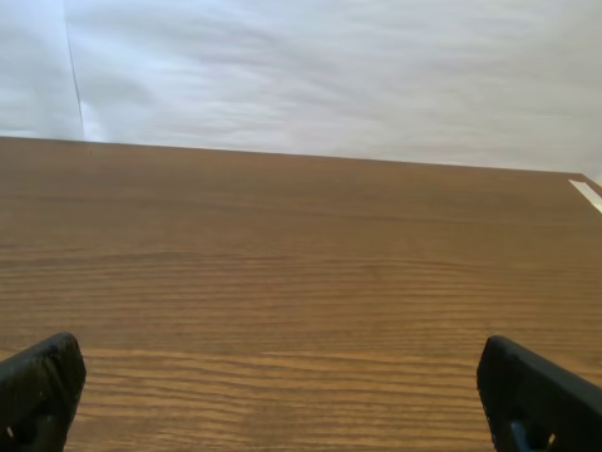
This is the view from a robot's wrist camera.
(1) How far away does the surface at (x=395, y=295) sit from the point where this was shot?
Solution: That's 0.388 metres.
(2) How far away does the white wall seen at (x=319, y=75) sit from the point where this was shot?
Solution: That's 0.575 metres.
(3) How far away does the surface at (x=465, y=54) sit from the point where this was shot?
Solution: That's 0.577 metres.
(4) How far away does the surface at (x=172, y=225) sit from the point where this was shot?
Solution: That's 0.440 metres.
